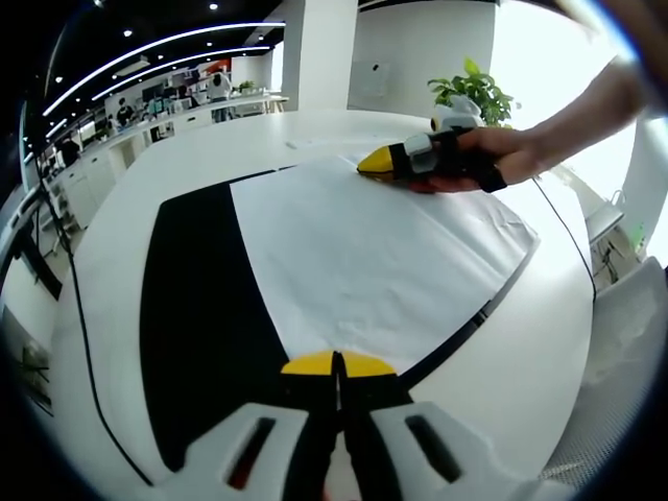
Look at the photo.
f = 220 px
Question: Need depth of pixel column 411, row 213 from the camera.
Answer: around 0.231 m

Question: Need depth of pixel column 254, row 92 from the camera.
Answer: around 3.386 m

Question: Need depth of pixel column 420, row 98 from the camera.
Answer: around 2.221 m

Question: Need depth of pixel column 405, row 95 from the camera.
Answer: around 2.357 m

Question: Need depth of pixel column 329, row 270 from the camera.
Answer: around 0.172 m

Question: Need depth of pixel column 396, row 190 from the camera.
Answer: around 0.266 m

